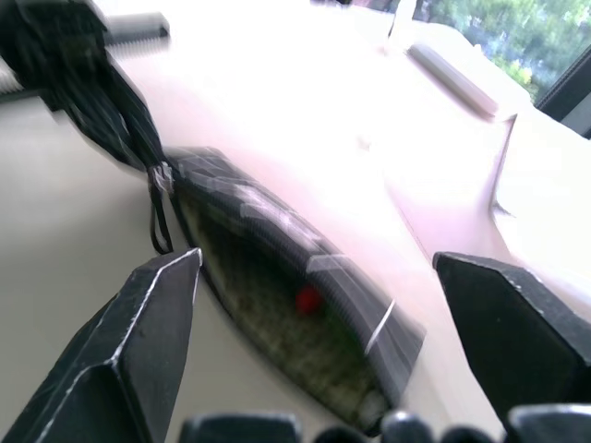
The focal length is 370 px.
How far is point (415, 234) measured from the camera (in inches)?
13.75

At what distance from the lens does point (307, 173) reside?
0.363m

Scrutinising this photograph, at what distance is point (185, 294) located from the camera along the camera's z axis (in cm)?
9.0

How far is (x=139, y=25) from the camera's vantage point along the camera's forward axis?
199 millimetres

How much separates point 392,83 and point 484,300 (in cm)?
57.3

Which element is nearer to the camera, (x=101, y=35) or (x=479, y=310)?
(x=479, y=310)

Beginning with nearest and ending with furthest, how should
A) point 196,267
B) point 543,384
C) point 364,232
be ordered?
point 543,384 < point 196,267 < point 364,232

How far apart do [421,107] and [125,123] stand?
0.477m

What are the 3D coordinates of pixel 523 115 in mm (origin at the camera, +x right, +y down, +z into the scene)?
(325, -148, 504)

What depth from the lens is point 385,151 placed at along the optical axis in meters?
0.431

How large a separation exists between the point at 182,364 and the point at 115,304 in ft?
0.077

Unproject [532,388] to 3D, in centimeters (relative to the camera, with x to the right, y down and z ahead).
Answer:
(4.4, 3.0, 6.6)

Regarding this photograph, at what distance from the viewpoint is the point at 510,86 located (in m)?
0.548

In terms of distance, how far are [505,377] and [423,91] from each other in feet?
1.891

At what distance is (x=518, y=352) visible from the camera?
6.8cm

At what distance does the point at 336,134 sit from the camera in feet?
1.396

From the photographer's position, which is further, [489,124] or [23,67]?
[489,124]
